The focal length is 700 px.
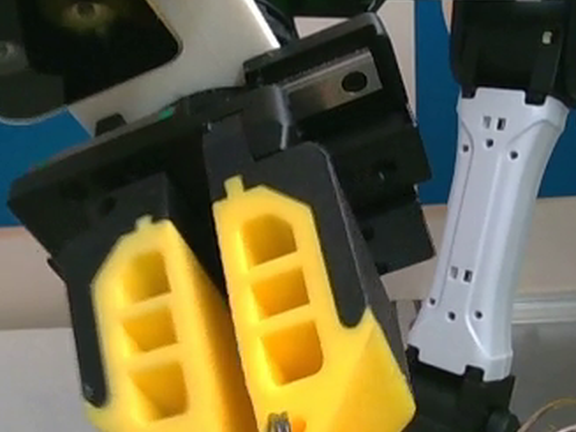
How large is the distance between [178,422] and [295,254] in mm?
38

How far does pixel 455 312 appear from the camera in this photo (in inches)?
18.77

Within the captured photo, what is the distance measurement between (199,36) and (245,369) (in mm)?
77

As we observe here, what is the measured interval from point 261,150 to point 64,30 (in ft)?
0.148

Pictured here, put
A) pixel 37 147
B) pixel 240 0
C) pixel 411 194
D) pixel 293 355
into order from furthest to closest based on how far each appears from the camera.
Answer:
1. pixel 37 147
2. pixel 411 194
3. pixel 240 0
4. pixel 293 355

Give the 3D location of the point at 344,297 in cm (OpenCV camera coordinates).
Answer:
(1.0, 1.5, 12.6)

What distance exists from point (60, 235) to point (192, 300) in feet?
0.161

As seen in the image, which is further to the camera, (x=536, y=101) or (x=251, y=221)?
(x=536, y=101)

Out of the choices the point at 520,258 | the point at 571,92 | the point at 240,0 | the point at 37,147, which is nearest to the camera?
the point at 240,0

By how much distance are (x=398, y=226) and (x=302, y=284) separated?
55 millimetres

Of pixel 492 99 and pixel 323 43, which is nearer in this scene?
pixel 323 43

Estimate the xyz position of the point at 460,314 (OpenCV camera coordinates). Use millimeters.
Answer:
(118, 67, 474)

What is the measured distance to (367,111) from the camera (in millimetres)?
167

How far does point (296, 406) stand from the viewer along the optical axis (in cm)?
12.1

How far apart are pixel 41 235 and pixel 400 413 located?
0.093 m

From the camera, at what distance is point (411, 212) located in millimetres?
178

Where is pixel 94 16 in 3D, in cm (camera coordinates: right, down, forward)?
(-3.4, -3.5, 12.2)

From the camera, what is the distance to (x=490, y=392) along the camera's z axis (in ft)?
1.539

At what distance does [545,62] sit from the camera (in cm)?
44.1

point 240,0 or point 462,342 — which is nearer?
point 240,0

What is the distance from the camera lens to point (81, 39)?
12.5cm

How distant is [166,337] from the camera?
138mm

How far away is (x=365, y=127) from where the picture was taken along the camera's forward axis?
0.551ft
